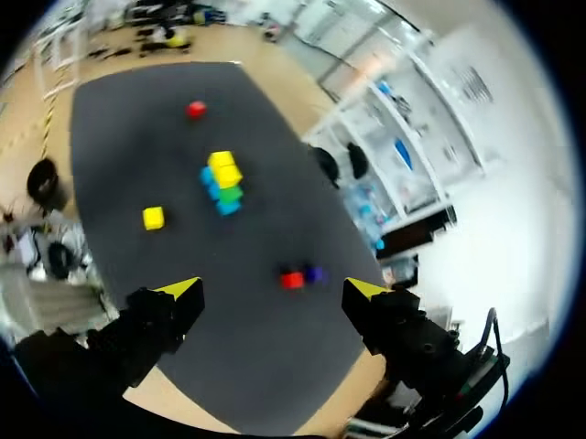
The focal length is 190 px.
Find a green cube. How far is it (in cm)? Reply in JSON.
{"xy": [231, 194], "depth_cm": 35.4}
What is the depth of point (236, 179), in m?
0.341
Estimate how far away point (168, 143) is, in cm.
37.6
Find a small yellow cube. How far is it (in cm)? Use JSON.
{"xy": [221, 159], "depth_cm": 33.4}
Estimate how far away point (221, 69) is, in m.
0.580
